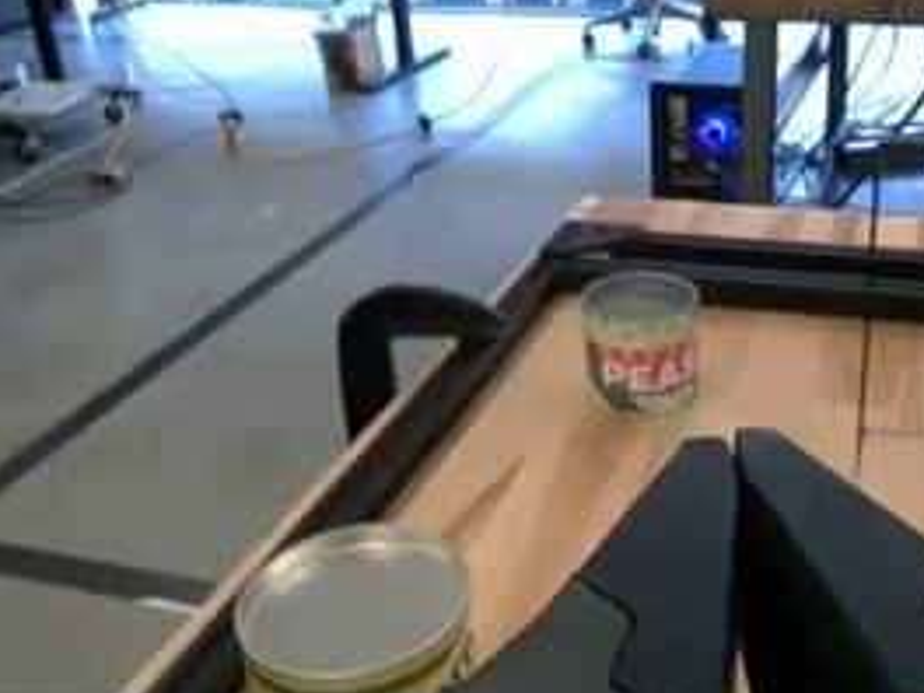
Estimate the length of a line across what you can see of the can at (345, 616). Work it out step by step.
Physical size ≈ 6.7 cm
Endpoints: (236, 616), (467, 616)
Size in pixels = 467 - 236 = 231 px
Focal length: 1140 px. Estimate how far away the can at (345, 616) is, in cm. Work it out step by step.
Distance from the camera = focal length · physical size / size in pixels = 1140 · 6.7 / 231 = 33.1 cm
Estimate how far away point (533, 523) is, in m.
0.53
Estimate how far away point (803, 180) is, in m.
2.92
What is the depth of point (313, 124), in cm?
423.7
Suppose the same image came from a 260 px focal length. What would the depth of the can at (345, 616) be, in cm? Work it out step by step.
Distance from the camera = focal length · physical size / size in pixels = 260 · 6.7 / 231 = 7.5 cm
